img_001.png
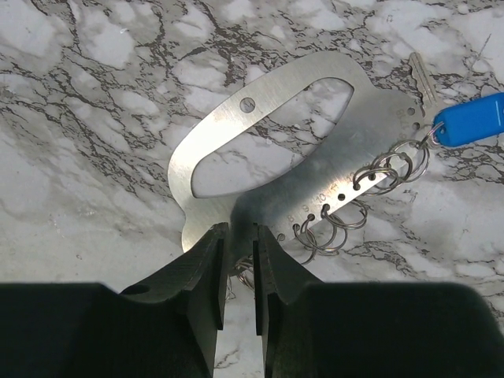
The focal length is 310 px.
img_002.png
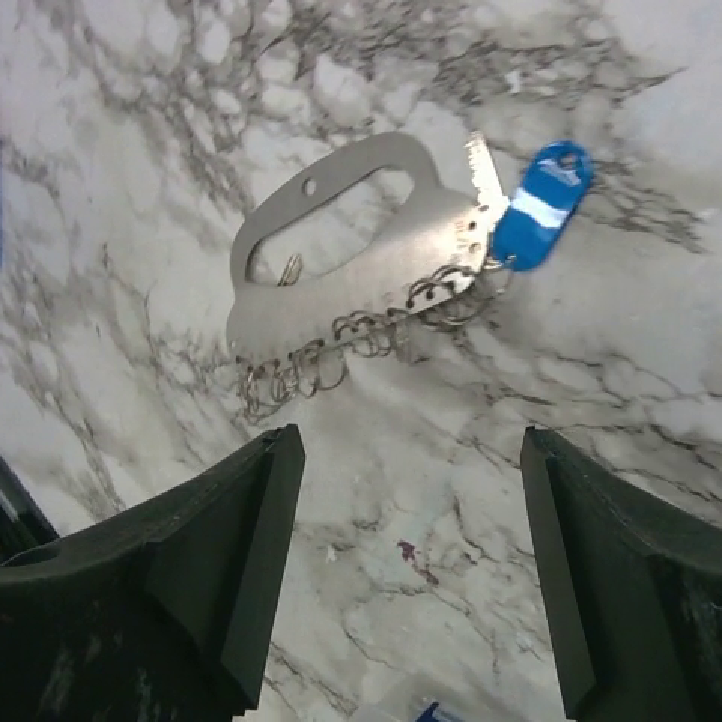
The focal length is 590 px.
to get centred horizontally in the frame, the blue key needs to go left.
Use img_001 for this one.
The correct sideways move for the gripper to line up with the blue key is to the right.
